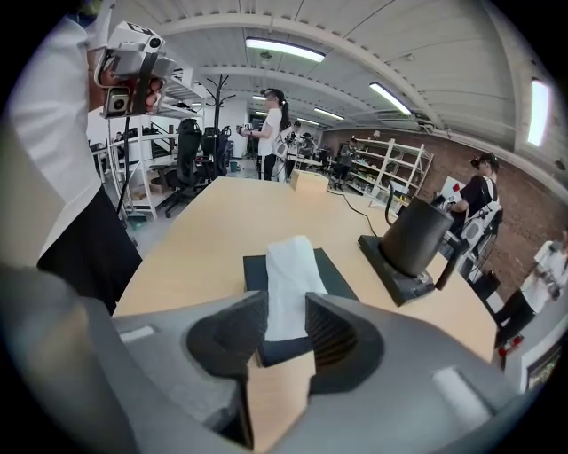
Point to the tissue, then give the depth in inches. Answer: <290, 266>, 5 inches
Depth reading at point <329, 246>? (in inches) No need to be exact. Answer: 12 inches
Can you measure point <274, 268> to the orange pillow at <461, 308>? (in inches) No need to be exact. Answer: I can't see the orange pillow here.
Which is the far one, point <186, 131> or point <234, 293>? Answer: point <186, 131>
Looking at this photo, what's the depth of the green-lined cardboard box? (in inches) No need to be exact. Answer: The camera can't see the green-lined cardboard box from here.
